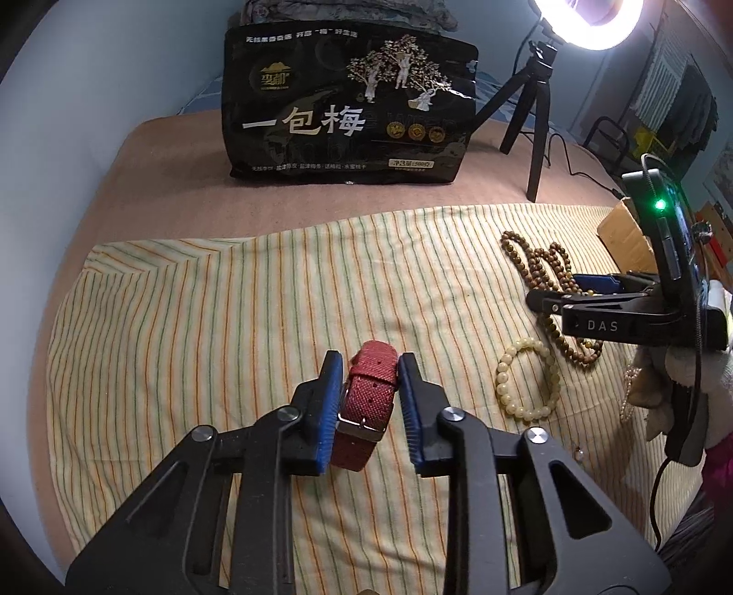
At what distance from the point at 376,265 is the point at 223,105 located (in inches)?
7.50

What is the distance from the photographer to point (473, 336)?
0.182 m

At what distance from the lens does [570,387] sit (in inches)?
6.50

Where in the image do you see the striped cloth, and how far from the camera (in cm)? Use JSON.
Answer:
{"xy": [229, 321], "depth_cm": 16.2}

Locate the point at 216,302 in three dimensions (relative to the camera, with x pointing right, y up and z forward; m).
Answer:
(-0.099, -0.009, 0.167)

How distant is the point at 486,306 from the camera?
0.197 metres

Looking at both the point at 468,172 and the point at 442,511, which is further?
the point at 468,172

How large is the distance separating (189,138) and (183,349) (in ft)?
0.979

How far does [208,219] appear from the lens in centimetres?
20.9

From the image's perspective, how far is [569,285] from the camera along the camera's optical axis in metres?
0.217

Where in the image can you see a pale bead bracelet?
(527, 380)

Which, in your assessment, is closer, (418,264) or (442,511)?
(442,511)

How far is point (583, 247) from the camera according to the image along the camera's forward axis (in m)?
0.256

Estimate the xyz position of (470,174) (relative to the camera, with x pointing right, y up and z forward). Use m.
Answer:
(0.123, 0.136, 0.301)

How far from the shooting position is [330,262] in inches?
7.80

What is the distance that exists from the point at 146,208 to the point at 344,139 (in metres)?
0.207

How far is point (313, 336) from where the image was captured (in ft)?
0.547

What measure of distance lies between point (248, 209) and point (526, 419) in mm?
267

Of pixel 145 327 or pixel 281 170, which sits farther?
pixel 281 170
